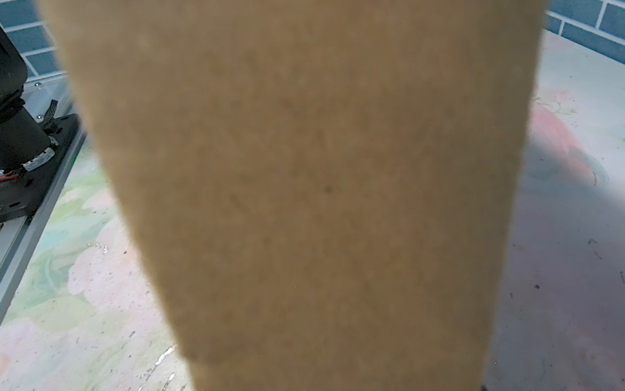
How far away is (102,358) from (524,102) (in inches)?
12.33

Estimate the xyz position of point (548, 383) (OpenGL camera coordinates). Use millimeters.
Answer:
(142, -105, -190)

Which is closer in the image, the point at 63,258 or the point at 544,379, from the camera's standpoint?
the point at 544,379

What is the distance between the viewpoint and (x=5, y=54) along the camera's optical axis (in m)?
0.41

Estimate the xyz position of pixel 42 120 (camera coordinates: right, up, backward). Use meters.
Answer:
(-0.384, 0.102, -0.528)

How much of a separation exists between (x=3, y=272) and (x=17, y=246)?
0.100 ft

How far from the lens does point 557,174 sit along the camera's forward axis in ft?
0.97

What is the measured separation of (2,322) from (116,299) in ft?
0.31

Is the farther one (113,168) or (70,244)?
(70,244)

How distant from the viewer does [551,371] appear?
0.19 meters

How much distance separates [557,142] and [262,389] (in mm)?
381

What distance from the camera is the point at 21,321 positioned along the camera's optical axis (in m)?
0.31

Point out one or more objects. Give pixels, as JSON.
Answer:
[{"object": "box", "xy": [303, 181]}]

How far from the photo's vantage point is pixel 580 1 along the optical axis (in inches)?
18.15

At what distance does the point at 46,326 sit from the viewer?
300mm

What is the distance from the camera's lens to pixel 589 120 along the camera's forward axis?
0.34 metres

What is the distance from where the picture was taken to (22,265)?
1.170ft
